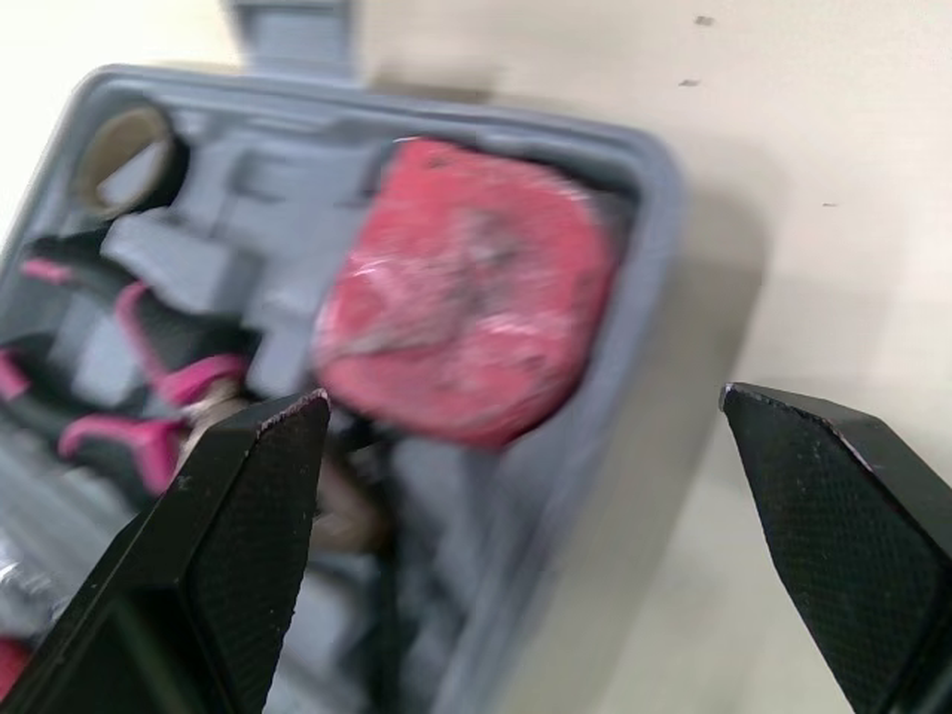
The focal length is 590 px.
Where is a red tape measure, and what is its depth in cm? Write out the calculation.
Position in the image: (460, 290)
Opposite edges: (418, 431), (519, 161)
Size in the image = √((519 − 418)² + (431 − 161)²) = 288 px
Real size ≈ 5.6 cm
Distance from the camera = focal length × real size ÷ size in the image = 590 × 5.6 ÷ 288 = 11.5 cm
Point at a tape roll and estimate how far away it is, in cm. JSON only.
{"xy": [122, 150], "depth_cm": 17.9}
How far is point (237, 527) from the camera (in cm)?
6.7
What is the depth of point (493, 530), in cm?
10.7
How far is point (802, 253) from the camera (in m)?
0.103
